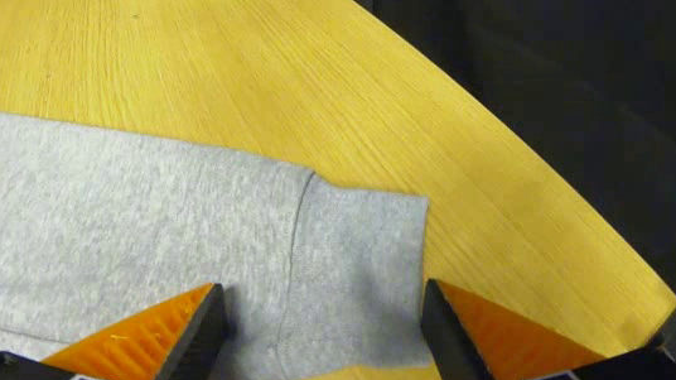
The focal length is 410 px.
Q: For the surface at <149, 154> and the surface at <391, 95>, which is farther from the camera?
A: The surface at <391, 95>.
Q: Work out how far the surface at <524, 265> is from the camera's viewpoint. A rough figure will do.
A: 193 mm.
Q: distance the surface at <489, 195> and the surface at <386, 333>
A rough figure will do.
A: 109 mm.
Q: whats closer to the camera the surface at <541, 361> or the surface at <386, 333>
A: The surface at <541, 361>.
